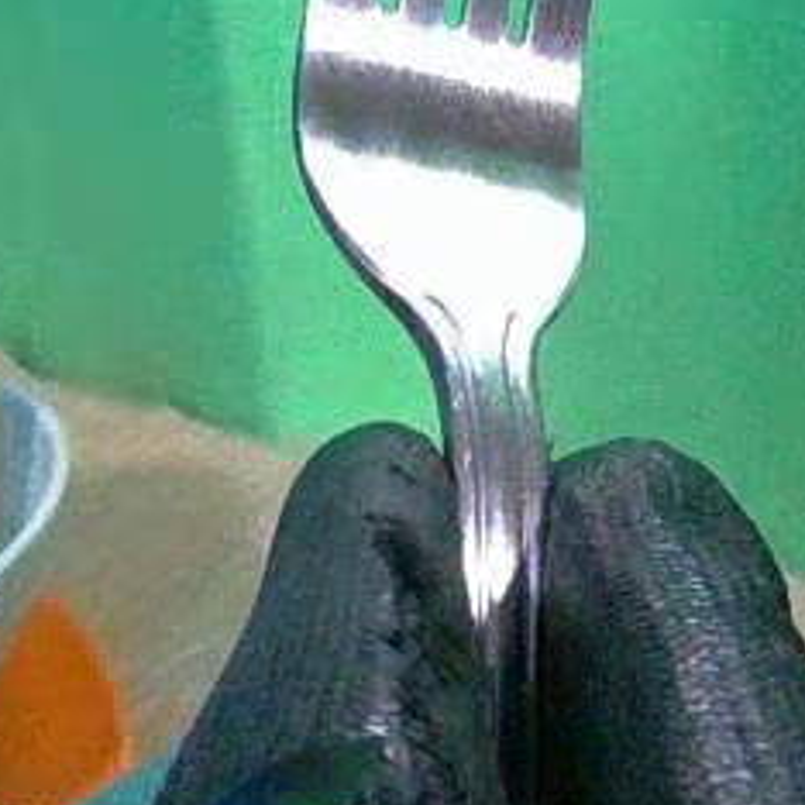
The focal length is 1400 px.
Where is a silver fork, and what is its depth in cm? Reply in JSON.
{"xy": [438, 129], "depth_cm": 11.8}
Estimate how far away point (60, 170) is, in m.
0.45
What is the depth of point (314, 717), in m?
0.07
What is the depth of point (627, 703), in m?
0.07
